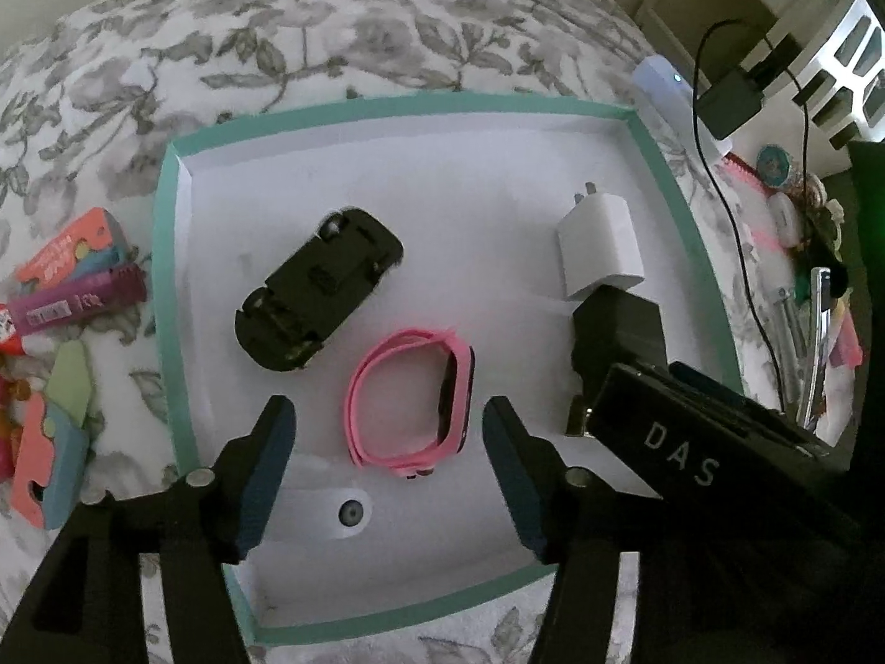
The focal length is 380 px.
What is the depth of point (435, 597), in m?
0.132
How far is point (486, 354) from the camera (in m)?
0.175
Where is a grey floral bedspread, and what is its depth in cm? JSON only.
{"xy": [144, 68], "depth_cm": 19.5}
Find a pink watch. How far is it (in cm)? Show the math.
Location: (455, 393)
Endpoints: (398, 475), (416, 327)
Apparent size = √((416 - 398)² + (475 - 327)²) = 149 px
Actual size ≈ 6.1 cm
Distance from the camera = focal length × actual size / apparent size = 380 × 6.1 / 149 = 15.6 cm
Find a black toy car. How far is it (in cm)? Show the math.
Location: (286, 320)
Endpoints: (251, 357), (380, 223)
Apparent size = √((380 - 251)² + (357 - 223)²) = 186 px
Actual size ≈ 7.6 cm
Distance from the camera = focal length × actual size / apparent size = 380 × 7.6 / 186 = 15.5 cm
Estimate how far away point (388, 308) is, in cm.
17.6
